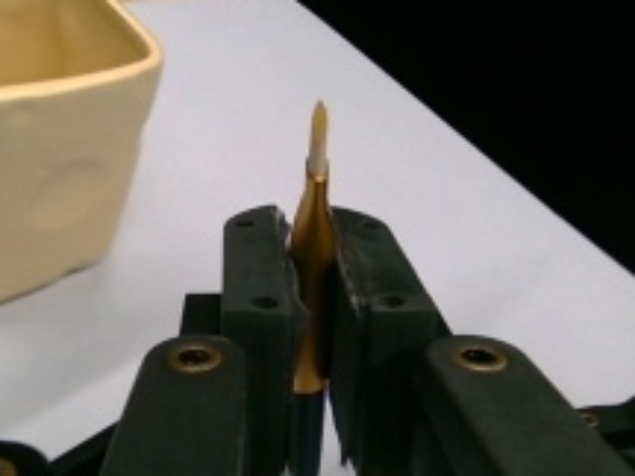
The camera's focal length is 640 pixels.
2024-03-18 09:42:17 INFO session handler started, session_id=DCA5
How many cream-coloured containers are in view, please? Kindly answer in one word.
One

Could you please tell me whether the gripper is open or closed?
The gripper is closed around the object it is holding.

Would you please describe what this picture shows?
A black gripper holds a slender paintbrush with a gold-coloured metal collar above a white surface, with part of a cream-coloured container at the left.

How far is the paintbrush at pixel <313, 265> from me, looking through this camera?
It's roughly 10.3 cm from the lens.

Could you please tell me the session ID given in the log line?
The session ID is DCA5.

